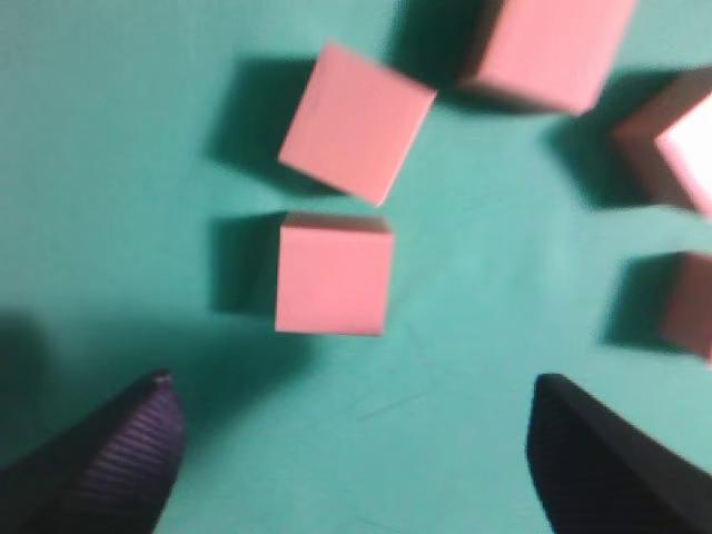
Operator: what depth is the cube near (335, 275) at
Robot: Its depth is about 15.8 centimetres.
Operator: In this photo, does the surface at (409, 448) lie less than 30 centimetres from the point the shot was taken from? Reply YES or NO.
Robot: YES
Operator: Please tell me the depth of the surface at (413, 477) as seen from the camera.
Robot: Looks like 21.0 centimetres.
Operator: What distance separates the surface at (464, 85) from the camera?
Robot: 16.6 centimetres or so.
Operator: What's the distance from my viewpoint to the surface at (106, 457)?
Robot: I'd say 8.5 centimetres.
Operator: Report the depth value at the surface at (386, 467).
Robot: Around 20.8 centimetres.
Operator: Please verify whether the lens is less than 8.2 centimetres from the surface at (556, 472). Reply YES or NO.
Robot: NO
